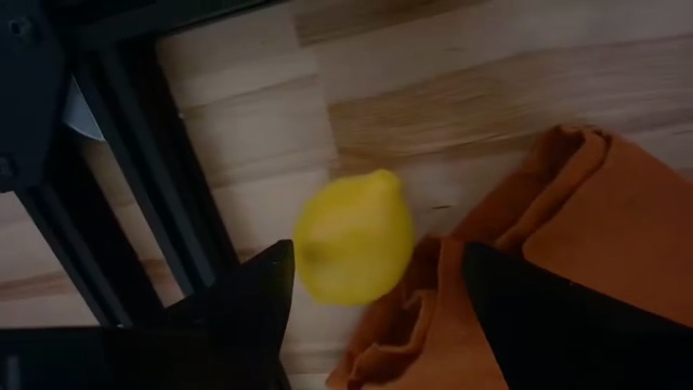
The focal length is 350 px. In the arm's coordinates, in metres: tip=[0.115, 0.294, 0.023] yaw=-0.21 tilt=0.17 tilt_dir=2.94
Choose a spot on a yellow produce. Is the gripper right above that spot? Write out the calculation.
Yellow produce: at (353, 236)
Where the gripper would land: (383, 247)
Error right in the image ≈ -0.010 m
Error up in the image ≈ 0.004 m
Image right, in the arm's axes = (cos(yaw), sin(yaw)) = (cos(-0.21), sin(-0.21)) = (0.978, -0.208)
Image up, in the arm's axes = (-sin(yaw), cos(yaw)) = (0.208, 0.978)
Move = error right × image right + error up × image up = -0.010 × (0.978, -0.208) + 0.004 × (0.208, 0.978) = (-0.009, 0.006) m
Target = tip + move = (0.115, 0.294) + (-0.009, 0.006) = (0.106, 0.300) m
Distance to move = √((-0.009)² + 0.006²) = 0.011 m
Lined up (within 0.02 m)? 0.011 < 0.02, so yes
